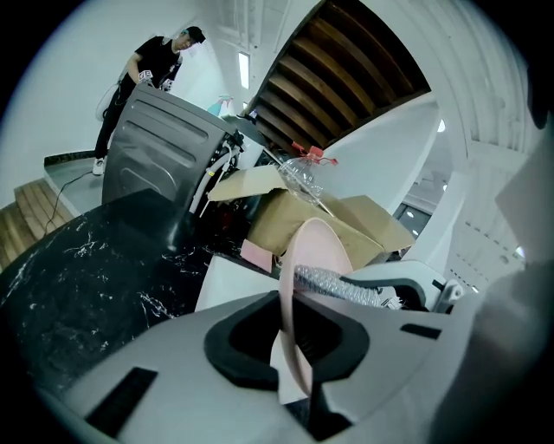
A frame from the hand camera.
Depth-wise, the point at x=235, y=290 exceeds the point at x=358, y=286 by 14.7 centimeters.
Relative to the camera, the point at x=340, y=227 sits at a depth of 44.3 centimeters.
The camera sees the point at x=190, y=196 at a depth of 44.5 centimeters.
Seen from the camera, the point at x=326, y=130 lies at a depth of 154.2 centimeters.
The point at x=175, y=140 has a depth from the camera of 34.7 centimeters.
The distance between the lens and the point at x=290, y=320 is 9.0 centimeters.
